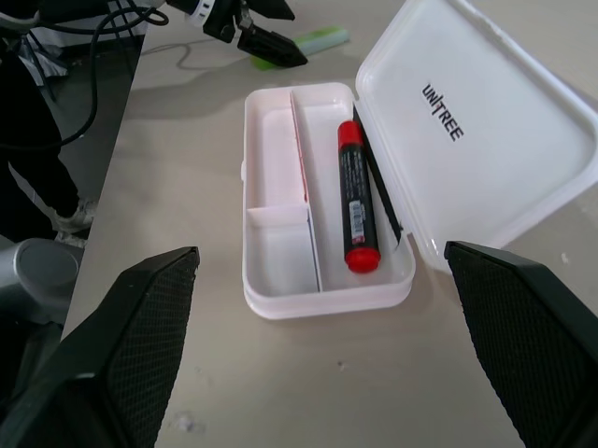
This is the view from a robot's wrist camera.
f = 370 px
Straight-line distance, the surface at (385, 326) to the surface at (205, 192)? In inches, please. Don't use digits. Six inches
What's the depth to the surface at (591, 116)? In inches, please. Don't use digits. Five inches
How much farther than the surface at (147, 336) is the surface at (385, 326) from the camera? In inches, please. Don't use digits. Four inches
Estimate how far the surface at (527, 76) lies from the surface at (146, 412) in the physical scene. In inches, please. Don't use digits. Seven inches
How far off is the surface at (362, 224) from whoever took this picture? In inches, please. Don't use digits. Eight inches
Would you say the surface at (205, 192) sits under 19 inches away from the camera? Yes
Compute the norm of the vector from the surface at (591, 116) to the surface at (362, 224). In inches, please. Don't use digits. Four inches
